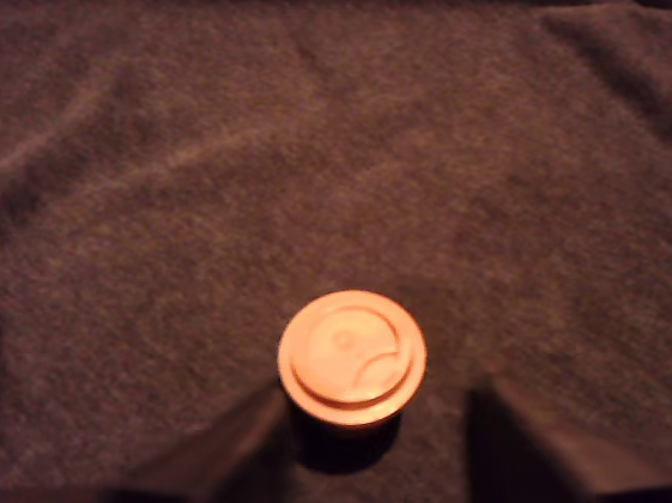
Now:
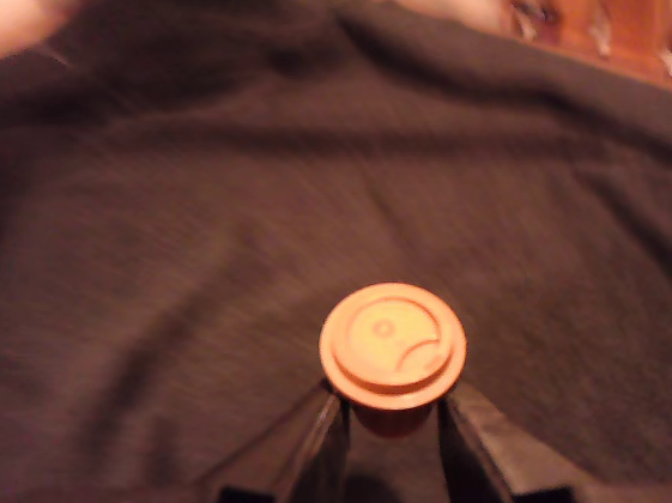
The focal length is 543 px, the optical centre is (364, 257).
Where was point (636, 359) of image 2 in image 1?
[620, 229]
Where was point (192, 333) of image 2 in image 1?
[38, 203]
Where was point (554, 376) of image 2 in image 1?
[518, 250]
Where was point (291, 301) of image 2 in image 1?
[179, 163]
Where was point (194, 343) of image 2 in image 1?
[41, 215]
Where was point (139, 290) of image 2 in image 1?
out of view
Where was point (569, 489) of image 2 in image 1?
on the gripper
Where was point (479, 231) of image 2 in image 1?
[428, 83]
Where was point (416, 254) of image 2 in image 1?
[347, 109]
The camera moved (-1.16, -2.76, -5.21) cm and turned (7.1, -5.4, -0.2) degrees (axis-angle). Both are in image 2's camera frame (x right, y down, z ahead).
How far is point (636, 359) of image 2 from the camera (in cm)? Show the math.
Same point in image 1: (620, 229)
Lens distortion: small
With the camera's turn undone = (620, 229) rotated by (-7.1, 5.4, 0.2) degrees = (686, 298)
Disparity in y = 298 - 359 = -61 px
Pixels from centre = 298 - 257 = 41 px
Depth = (focal length * move down - pixels from centre * move ahead) / disparity = (543 * (-2.76) - 41 * (-5.21)) / (-61) = (-1498.68 - (-213.61)) / (-61) = -1285.07 / (-61) = 21.1 cm
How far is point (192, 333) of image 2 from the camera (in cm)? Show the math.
Same point in image 1: (38, 203)
Lens distortion: small
With the camera's turn undone = (38, 203) rotated by (-7.1, 5.4, 0.2) degrees = (105, 271)
Disparity in x = 105 - 192 = -87 px
Pixels from centre = 105 - 364 = -259 px
Depth = (focal length * move right - pixels from centre * move ahead) / disparity = (543 * (-1.16) - (-259) * (-5.21)) / (-87) = (-629.88 - 1349.39) / (-87) = -1979.27 / (-87) = 22.8 cm
